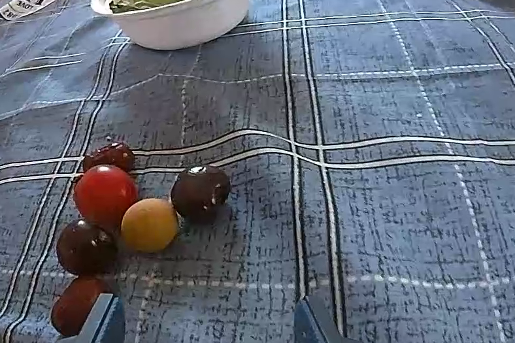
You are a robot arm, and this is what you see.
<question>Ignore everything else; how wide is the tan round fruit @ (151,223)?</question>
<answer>3cm</answer>
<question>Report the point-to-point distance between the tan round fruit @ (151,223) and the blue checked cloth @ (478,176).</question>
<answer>I get 17cm.</answer>
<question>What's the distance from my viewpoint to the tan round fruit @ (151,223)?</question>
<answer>Approximately 19cm.</answer>
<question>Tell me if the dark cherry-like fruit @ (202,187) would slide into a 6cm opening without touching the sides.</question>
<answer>Yes</answer>
